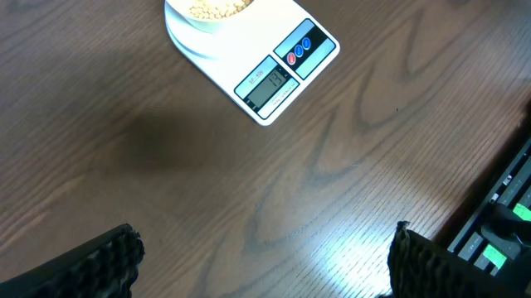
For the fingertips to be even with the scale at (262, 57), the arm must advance 11.3 inches.
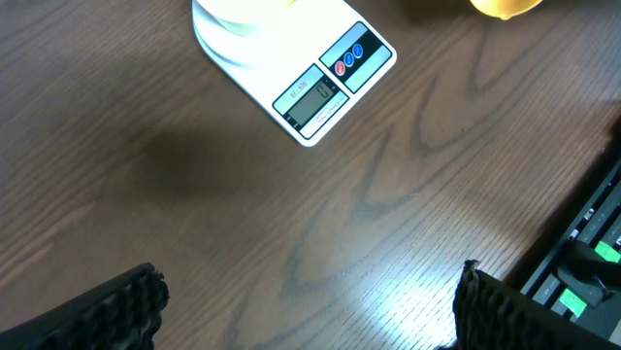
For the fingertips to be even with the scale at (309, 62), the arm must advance 11.4 inches.
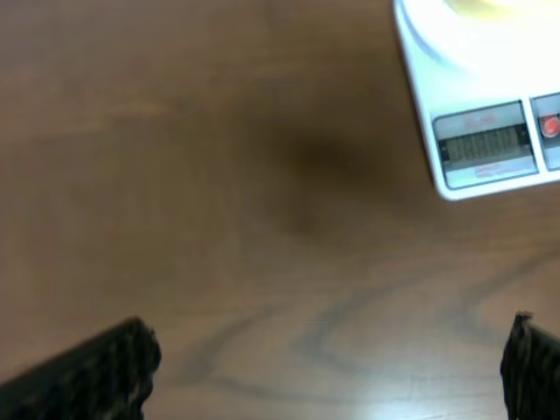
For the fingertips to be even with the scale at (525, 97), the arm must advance 8.4 inches.
